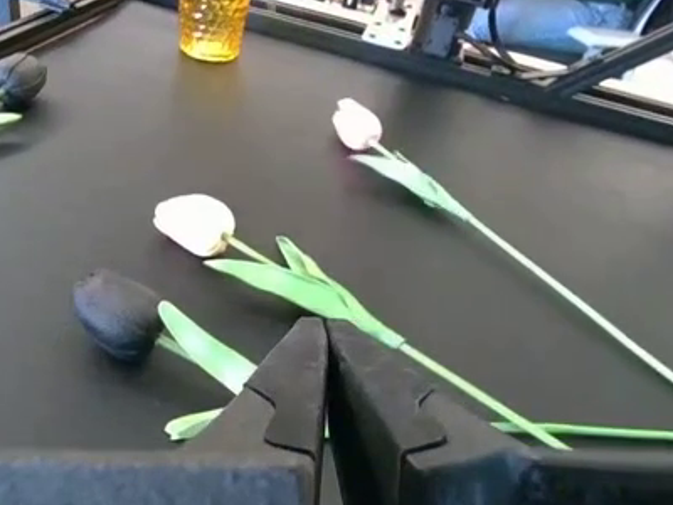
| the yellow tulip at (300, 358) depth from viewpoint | Not in this picture. |
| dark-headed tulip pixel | (116, 313) |
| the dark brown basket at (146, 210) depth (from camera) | Not found. |
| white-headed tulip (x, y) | (196, 224) |
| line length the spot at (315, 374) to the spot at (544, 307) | 12 inches. |
